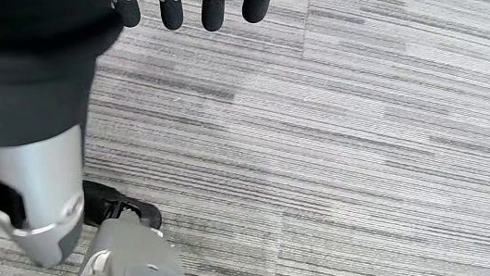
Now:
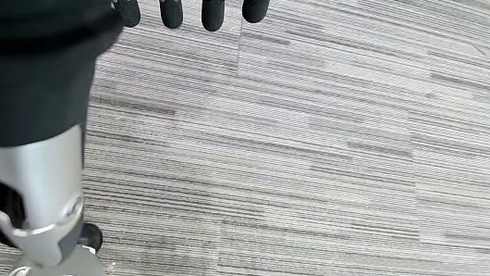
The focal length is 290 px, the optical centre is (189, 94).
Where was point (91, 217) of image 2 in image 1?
[151, 197]
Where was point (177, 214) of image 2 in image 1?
[235, 201]
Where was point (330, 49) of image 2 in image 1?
[412, 29]
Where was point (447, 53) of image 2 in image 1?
out of view
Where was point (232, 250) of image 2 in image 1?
[294, 244]
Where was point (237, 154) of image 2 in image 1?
[301, 143]
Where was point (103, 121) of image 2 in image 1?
[161, 102]
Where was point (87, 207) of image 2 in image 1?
[145, 188]
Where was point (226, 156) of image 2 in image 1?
[288, 145]
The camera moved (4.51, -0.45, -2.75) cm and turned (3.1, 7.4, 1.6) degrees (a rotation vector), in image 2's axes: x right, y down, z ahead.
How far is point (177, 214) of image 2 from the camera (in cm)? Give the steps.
Match in image 1: (235, 201)
Lens distortion: small
Without the rotation = (235, 201) rotated by (-3.1, -7.4, -1.6) degrees = (201, 217)
Parallax in x = 201 - 177 = 24 px
Pixels from centre = 201 - 189 = 12 px
Depth = (focal length × move right - pixels from centre × move ahead) / parallax = (290 × 4.51 - 12 × (-2.75)) / 24 = (1307.9 - (-33)) / 24 = 1340.9 / 24 = 55.9 cm
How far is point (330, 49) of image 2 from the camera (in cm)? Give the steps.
Match in image 1: (412, 29)
Lens distortion: small
Without the rotation = (412, 29) rotated by (-3.1, -7.4, -1.6) degrees = (354, 45)
Parallax in x = 354 - 330 = 24 px
Pixels from centre = 354 - 189 = 165 px
Depth = (focal length × move right - pixels from centre × move ahead) / parallax = (290 × 4.51 - 165 × (-2.75)) / 24 = (1307.9 - (-453.75)) / 24 = 1761.65 / 24 = 73.4 cm
